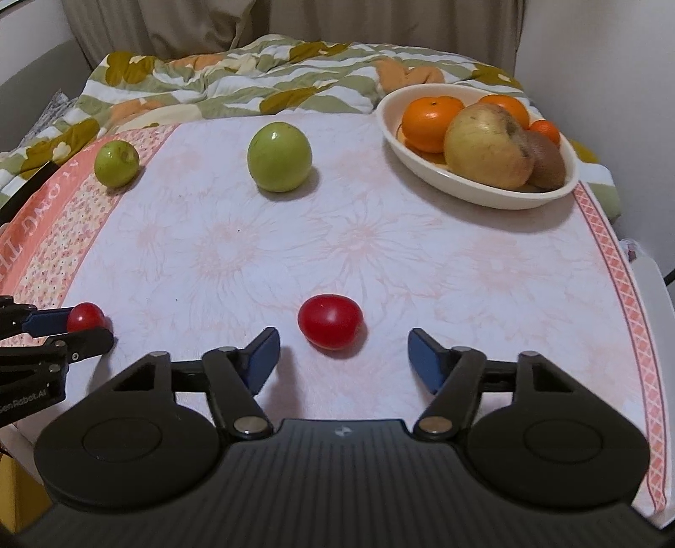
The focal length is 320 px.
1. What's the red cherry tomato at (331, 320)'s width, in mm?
About 33 mm.
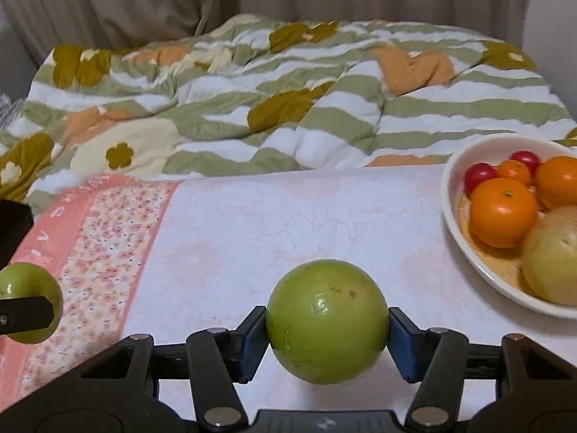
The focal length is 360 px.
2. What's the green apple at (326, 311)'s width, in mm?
About 43 mm.
